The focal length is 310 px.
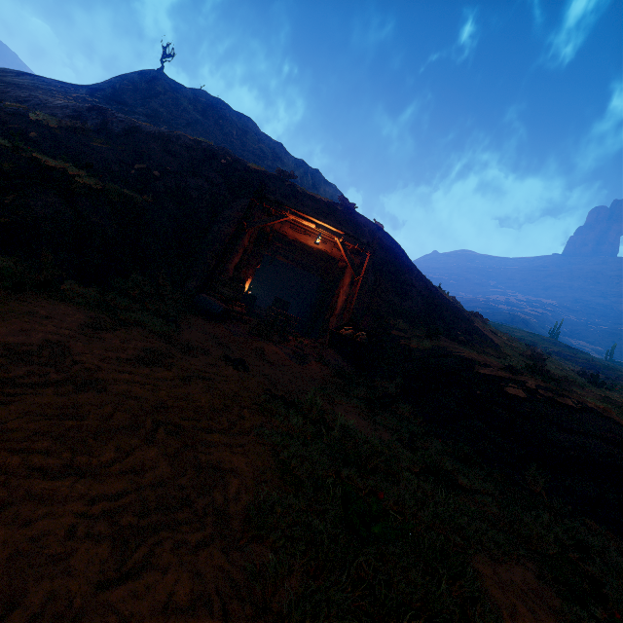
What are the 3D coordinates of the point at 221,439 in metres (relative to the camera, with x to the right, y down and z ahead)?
(-0.92, 1.31, 3.18)

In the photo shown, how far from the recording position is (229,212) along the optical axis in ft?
44.0

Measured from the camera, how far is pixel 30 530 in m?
1.54

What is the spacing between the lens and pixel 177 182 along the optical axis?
13633 mm

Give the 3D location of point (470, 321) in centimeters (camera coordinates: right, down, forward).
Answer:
(795, 51, 1556)

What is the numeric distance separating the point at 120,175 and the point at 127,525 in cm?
1366

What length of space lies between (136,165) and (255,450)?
14.4m

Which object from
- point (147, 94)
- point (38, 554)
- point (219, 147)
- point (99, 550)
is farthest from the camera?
point (147, 94)

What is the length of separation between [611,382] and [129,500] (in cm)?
3170

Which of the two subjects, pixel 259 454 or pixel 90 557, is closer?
pixel 90 557

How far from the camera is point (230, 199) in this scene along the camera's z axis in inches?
568

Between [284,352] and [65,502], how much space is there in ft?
25.3

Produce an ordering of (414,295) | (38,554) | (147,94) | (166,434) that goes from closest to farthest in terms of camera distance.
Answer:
1. (38,554)
2. (166,434)
3. (414,295)
4. (147,94)

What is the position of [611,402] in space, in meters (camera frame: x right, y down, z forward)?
(10.27, 3.11, 10.66)

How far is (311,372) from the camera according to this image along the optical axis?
8.91 metres

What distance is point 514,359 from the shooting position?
1259 centimetres

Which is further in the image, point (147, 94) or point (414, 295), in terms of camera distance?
point (147, 94)

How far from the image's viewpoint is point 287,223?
1370 centimetres

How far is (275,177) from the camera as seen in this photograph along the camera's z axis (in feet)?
59.2

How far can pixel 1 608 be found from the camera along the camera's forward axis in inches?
48.7

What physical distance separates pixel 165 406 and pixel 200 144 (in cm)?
1751

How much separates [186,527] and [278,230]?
41.7ft

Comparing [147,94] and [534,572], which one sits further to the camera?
[147,94]
